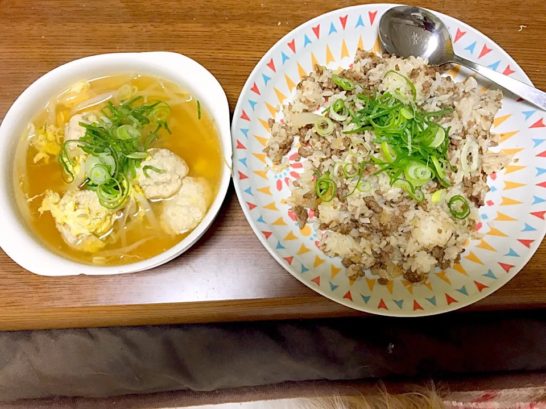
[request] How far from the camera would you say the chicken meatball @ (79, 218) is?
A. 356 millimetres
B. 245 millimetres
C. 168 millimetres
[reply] A. 356 millimetres
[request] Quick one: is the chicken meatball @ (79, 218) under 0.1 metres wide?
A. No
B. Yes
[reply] B. Yes
